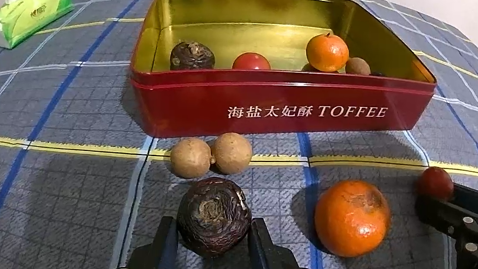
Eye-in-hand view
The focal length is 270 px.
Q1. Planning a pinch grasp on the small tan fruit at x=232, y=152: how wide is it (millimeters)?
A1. 23 mm

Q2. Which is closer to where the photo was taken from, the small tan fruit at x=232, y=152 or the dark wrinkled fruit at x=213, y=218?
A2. The dark wrinkled fruit

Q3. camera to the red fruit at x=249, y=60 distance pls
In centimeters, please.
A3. 19.1 cm

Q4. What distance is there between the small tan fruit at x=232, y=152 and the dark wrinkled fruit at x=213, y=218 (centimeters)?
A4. 4.6 cm

